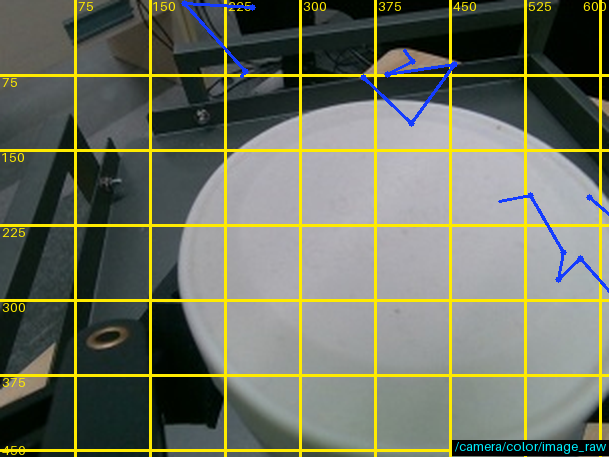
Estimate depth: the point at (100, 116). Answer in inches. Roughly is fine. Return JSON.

{"result_in": 73}

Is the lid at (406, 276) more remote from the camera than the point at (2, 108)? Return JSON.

{"result": false}

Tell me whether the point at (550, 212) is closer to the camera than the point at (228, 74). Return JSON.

{"result": true}

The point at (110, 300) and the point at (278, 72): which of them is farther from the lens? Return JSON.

{"result": "point at (278, 72)"}

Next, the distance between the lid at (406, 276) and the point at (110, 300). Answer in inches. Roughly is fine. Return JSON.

{"result_in": 7}

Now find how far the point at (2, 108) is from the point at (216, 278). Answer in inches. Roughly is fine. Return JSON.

{"result_in": 93}

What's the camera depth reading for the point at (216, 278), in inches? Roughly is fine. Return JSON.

{"result_in": 3}

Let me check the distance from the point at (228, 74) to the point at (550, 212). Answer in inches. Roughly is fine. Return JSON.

{"result_in": 75}

